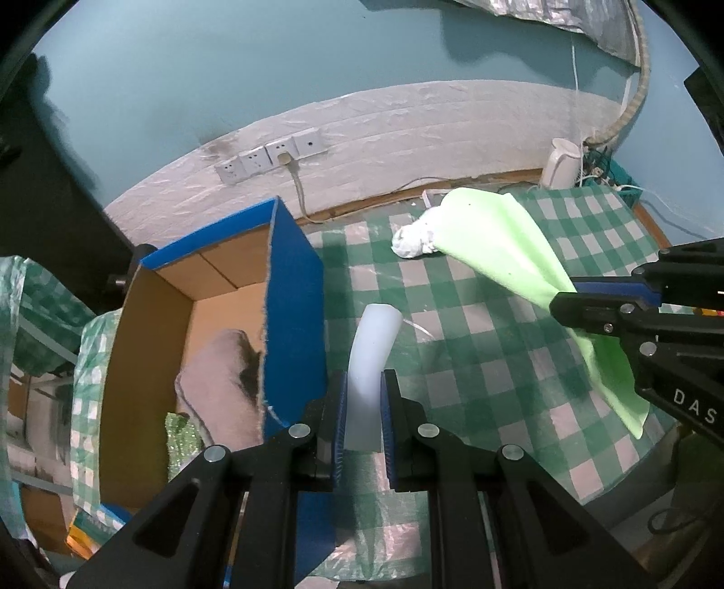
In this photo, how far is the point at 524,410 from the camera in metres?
0.23

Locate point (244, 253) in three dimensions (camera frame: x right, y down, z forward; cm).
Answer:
(-12.9, -5.7, 28.9)

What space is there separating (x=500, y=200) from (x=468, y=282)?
0.586 ft

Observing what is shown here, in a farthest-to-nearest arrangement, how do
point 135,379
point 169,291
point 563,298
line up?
point 169,291
point 135,379
point 563,298

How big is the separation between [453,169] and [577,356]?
82.3 centimetres

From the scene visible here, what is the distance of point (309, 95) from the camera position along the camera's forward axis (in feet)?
1.89

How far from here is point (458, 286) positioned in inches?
12.19

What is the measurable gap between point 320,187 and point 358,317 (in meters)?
0.69

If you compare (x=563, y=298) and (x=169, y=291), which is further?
(x=169, y=291)

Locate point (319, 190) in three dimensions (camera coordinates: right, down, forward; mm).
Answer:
(-135, -378, 856)

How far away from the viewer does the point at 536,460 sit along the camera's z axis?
7.61 inches

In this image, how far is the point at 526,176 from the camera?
2.884 ft

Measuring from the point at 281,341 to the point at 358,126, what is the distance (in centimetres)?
74.1

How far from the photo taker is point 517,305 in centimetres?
28.8

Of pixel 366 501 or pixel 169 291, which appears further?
pixel 169 291

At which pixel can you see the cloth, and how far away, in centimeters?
(507, 245), 13.5 centimeters

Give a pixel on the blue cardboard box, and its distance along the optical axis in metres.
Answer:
(294, 290), 0.223 metres

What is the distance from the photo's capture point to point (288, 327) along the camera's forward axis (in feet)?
0.64

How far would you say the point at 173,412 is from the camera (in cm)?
27.9

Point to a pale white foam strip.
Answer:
(373, 349)
